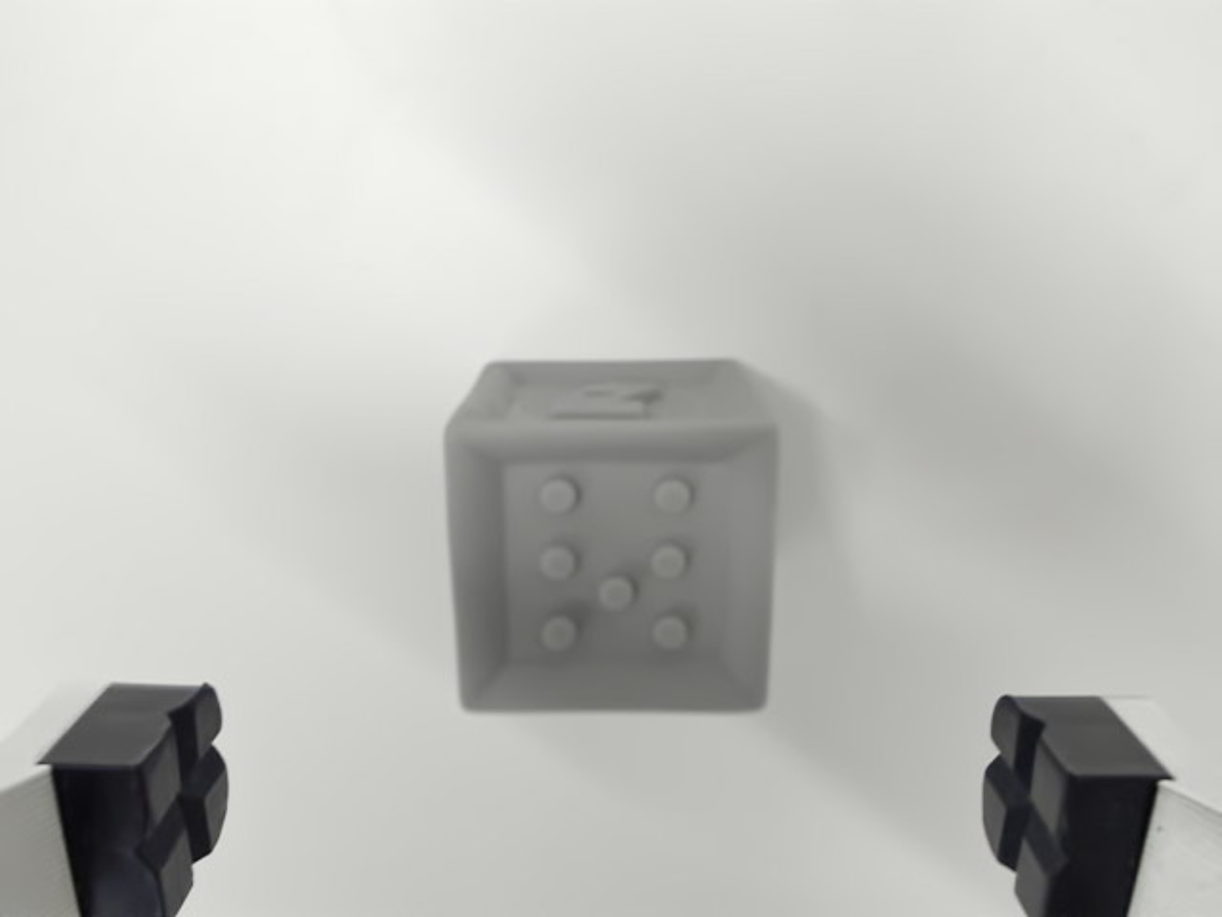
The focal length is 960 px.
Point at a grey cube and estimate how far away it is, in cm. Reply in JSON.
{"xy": [613, 488], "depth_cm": 16.3}
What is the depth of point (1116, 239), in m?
0.199
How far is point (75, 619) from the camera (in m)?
0.225
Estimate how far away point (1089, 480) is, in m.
0.214
